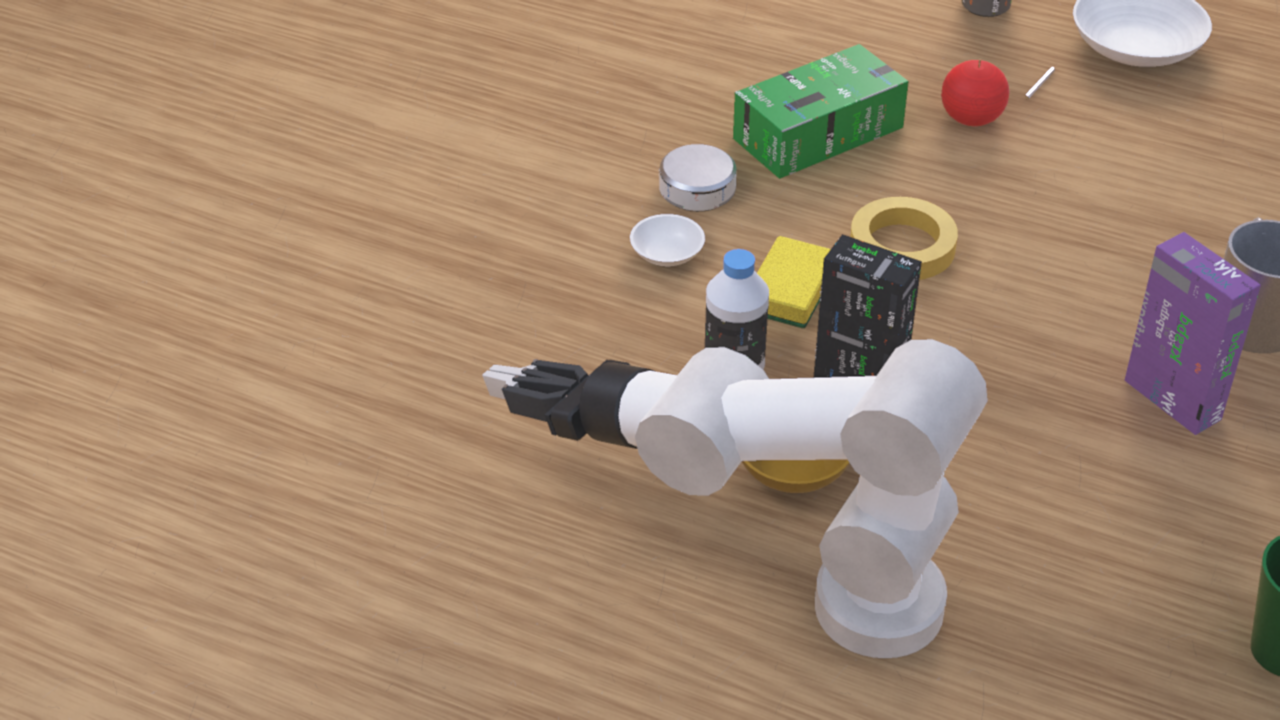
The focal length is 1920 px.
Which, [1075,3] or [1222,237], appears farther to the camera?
[1075,3]

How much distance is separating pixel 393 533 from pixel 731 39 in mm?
883

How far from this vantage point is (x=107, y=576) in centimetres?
173.3

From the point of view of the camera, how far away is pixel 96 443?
1.857 metres

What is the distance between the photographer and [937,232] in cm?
207.2

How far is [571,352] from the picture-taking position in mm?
1952

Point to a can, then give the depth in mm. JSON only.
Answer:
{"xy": [697, 178], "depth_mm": 2107}

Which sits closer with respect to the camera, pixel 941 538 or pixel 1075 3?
pixel 941 538

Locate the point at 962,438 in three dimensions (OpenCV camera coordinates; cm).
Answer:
(25.4, 6.2, 151.7)

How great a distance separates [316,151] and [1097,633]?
1.042m

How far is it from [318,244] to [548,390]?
1.523 ft

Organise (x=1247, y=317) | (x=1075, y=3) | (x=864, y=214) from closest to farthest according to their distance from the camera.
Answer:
(x=1247, y=317) → (x=864, y=214) → (x=1075, y=3)

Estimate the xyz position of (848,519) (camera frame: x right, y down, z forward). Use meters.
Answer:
(0.173, 0.132, 1.592)

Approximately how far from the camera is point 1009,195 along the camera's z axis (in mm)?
2142

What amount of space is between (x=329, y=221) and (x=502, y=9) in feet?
1.497

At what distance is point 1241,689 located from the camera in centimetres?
164.2

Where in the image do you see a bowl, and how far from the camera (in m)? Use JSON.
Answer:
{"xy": [667, 239], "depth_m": 2.079}

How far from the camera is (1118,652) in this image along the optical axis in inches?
65.81

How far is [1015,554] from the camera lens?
1.754 meters
